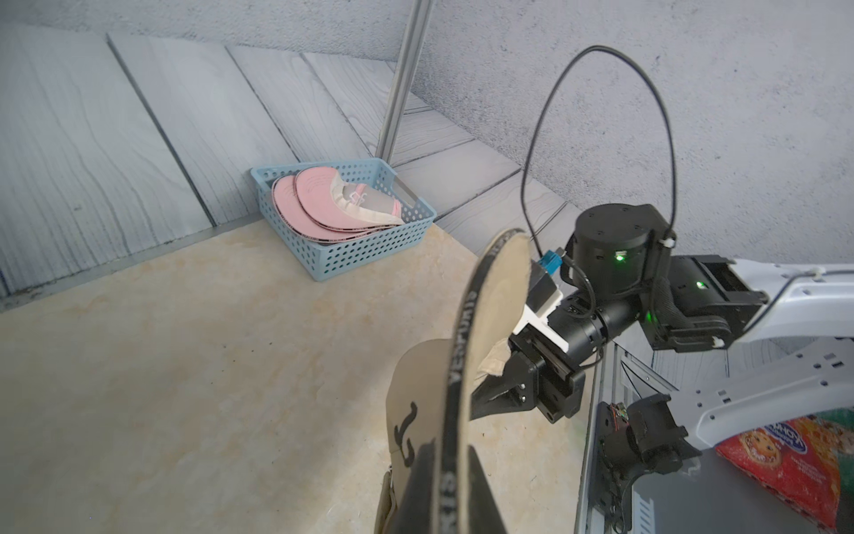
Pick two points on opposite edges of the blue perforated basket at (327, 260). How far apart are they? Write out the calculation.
True span ≈ 28.5 cm
Edge pixels: (274, 229), (400, 182)
Apparent span = √((400 − 274)² + (229 − 182)²) = 134 px
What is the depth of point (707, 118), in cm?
51.5
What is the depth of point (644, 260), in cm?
24.0
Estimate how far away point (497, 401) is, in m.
0.278
